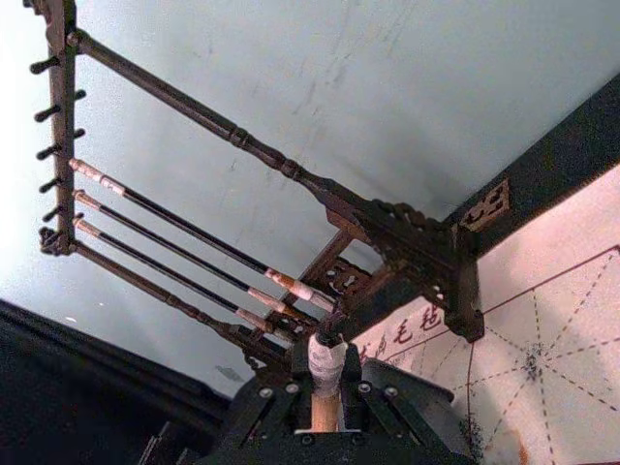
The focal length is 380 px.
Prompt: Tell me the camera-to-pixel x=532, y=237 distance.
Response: Roughly 25.2 cm

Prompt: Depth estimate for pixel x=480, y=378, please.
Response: Roughly 22.8 cm

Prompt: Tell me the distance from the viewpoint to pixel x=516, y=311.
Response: Roughly 23.1 cm

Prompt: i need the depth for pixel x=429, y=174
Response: Roughly 36.7 cm

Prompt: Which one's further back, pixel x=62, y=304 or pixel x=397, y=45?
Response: Pixel x=62, y=304

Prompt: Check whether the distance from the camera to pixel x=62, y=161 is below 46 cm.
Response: Yes

